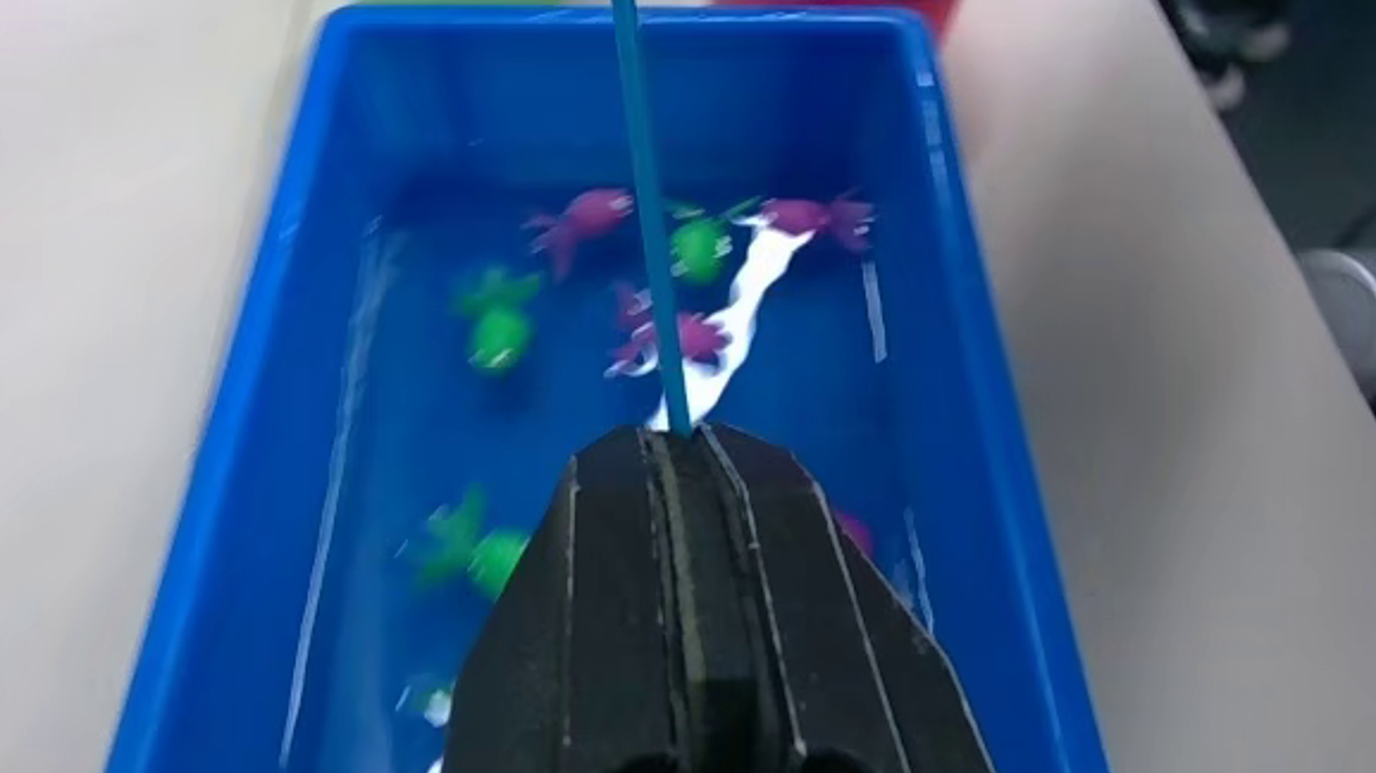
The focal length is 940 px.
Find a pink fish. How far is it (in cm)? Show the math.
Position in the image: (592, 215)
Edges: (545, 249), (606, 189)
Size in pixels = √((606 - 545)² + (249 - 189)²) = 86 px
Actual size ≈ 2.9 cm
Depth = focal length · actual size / size in pixels = 940 · 2.9 / 86 = 31.7 cm
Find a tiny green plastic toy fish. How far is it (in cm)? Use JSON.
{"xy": [501, 328], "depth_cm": 28.3}
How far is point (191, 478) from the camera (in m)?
0.202
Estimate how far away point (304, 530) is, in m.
0.240
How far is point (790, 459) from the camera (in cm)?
7.8
